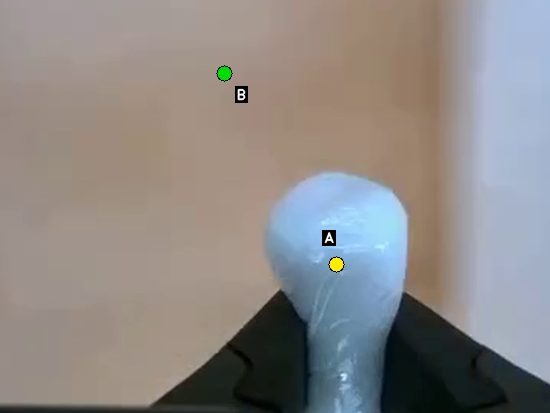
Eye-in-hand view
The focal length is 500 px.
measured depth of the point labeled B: 0.206 m
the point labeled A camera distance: 0.083 m
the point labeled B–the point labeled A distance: 0.142 m
